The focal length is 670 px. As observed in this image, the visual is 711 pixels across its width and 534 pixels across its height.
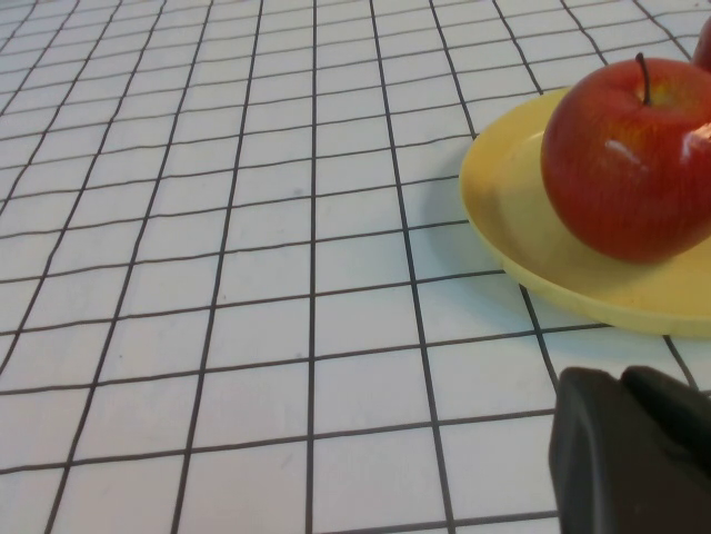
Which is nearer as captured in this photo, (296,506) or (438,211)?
(296,506)

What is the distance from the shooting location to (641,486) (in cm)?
7.6

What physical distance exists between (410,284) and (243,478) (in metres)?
0.118

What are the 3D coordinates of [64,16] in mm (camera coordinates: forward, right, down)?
(666, -282, -255)

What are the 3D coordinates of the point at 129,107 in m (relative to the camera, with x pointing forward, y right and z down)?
(0.500, -0.164, -0.124)

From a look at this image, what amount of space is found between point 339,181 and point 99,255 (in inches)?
5.53

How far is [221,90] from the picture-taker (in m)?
0.497

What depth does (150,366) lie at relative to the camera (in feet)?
1.008

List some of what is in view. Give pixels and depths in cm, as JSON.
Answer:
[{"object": "yellow plate", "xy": [521, 245], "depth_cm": 32.3}, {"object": "apple", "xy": [629, 155], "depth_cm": 25.4}]

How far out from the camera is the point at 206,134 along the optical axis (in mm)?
454

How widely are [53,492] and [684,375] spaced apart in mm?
250

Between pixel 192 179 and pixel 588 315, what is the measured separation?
9.92 inches

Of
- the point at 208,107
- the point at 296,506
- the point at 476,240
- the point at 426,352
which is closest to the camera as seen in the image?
the point at 296,506

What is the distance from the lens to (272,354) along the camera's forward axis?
30.1 centimetres

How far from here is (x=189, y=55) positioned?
553 millimetres

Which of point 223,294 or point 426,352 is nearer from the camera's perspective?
point 426,352

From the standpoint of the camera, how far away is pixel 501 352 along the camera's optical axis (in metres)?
0.282

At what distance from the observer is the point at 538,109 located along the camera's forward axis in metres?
0.378
